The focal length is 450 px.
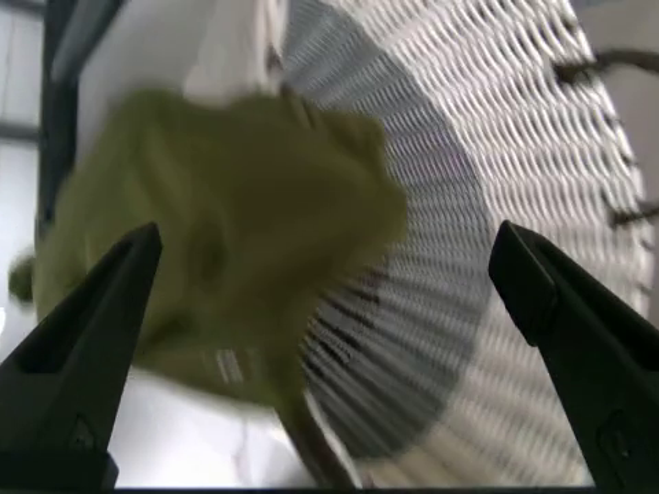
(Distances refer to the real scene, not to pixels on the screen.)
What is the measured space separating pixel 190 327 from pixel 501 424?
0.406 m

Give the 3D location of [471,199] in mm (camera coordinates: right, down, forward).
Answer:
(147, -49, 477)

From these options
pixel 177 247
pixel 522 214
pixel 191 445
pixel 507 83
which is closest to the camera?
pixel 177 247

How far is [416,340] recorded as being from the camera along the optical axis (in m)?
0.551

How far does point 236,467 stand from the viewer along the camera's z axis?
2.271 ft

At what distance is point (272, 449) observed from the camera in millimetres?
728

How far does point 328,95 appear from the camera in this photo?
1.515 feet

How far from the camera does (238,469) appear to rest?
27.33 inches

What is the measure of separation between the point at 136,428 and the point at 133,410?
2.6cm

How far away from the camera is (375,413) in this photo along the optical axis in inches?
21.44

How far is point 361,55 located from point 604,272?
11.07 inches

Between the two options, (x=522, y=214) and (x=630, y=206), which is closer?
(x=630, y=206)

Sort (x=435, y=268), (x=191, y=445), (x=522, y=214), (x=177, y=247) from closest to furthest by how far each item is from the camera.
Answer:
(x=177, y=247) → (x=522, y=214) → (x=435, y=268) → (x=191, y=445)

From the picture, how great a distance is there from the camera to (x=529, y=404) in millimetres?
446

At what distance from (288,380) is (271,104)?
106mm

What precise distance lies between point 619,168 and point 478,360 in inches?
9.41

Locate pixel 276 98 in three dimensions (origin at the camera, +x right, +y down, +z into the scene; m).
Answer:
(-0.021, -0.058, 0.172)

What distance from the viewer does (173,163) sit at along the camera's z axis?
5.50 inches

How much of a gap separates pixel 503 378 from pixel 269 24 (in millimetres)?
421

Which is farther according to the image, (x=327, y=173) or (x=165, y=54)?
(x=165, y=54)

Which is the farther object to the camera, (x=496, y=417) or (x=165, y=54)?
(x=165, y=54)

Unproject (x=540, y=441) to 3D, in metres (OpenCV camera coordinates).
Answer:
(0.196, 0.182, 0.430)

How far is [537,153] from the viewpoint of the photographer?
1.276ft
